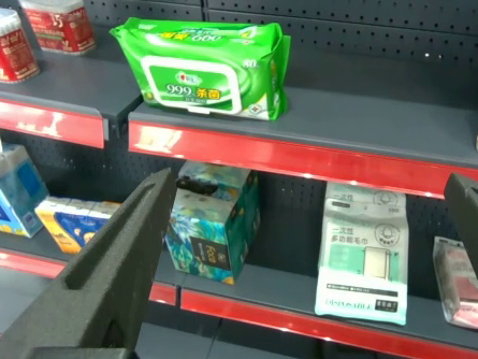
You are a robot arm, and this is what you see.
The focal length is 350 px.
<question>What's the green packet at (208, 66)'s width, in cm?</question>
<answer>Around 10.2 centimeters</answer>
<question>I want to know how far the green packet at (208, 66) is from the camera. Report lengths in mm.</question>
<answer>Around 378 millimeters</answer>
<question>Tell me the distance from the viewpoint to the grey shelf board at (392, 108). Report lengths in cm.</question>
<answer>Around 48.2 centimeters</answer>
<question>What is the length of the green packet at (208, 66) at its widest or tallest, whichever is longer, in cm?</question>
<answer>Around 17.4 centimeters</answer>
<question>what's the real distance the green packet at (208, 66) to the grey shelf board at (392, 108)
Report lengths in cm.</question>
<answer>Around 25.1 centimeters</answer>
